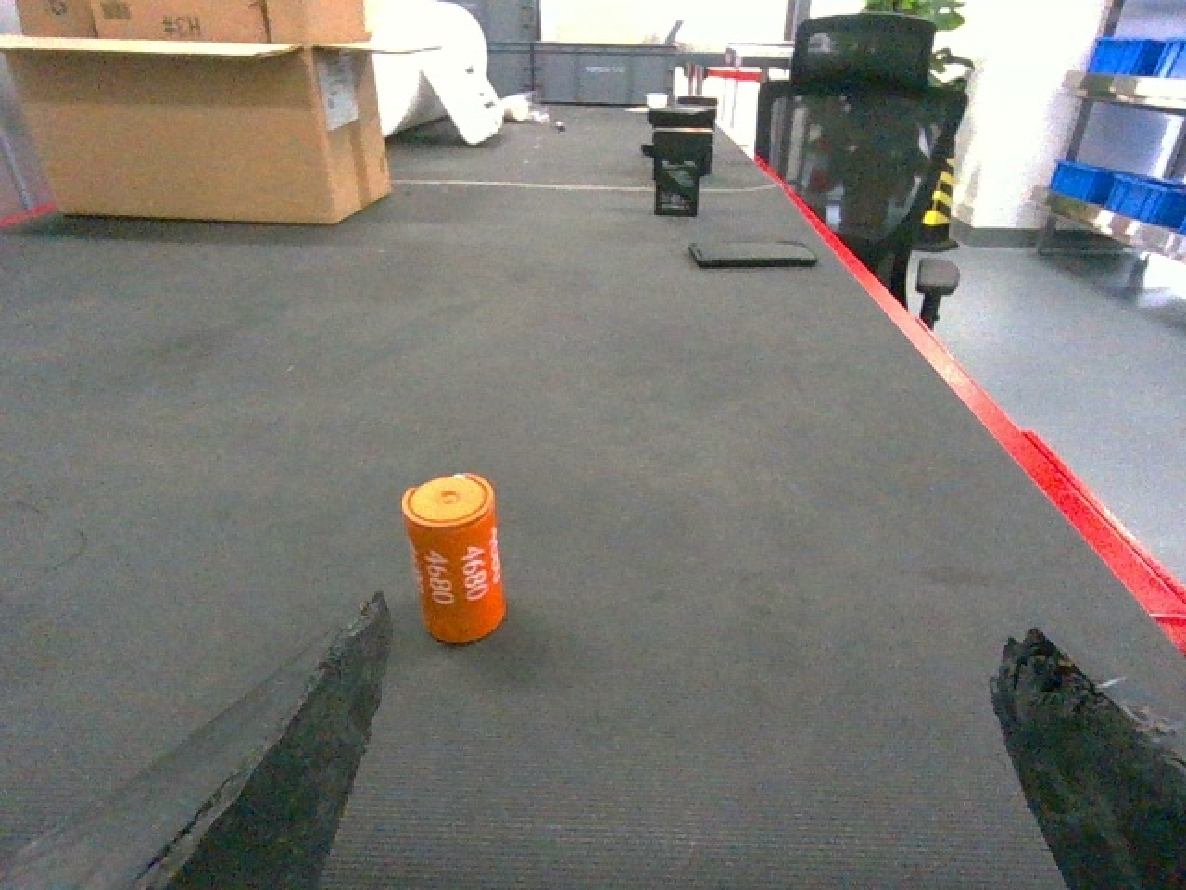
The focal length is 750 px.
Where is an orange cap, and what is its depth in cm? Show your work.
Position in the image: (454, 555)
Opposite edges: (444, 477), (471, 642)
Span in the image = √((471 − 444)² + (642 − 477)²) = 167 px
Physical span ≈ 8.8 cm
Depth = focal length × physical span ÷ span in the image = 750 × 8.8 ÷ 167 = 39.5 cm
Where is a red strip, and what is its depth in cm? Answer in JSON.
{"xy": [1038, 464], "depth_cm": 58.0}
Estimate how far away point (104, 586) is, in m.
0.43
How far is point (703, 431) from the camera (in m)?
0.61
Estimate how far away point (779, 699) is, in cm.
36.7
